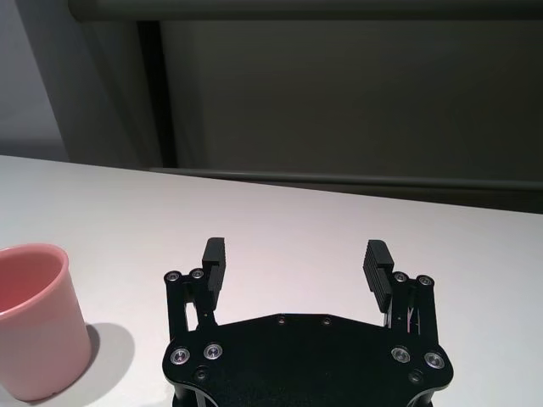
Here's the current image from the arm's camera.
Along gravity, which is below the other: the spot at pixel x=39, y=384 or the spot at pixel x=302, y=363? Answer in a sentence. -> It's the spot at pixel x=39, y=384.
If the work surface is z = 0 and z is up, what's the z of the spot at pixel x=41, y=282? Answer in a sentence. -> It's 5.6 centimetres up.
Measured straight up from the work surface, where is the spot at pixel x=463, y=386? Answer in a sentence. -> Its height is 0.0 centimetres.
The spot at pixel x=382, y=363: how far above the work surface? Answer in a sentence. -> It's 12.5 centimetres up.
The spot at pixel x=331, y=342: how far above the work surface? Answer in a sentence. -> Its height is 12.5 centimetres.
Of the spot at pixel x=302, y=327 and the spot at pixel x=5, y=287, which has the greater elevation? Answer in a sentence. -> It's the spot at pixel x=302, y=327.
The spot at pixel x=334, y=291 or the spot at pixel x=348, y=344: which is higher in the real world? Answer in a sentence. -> It's the spot at pixel x=348, y=344.
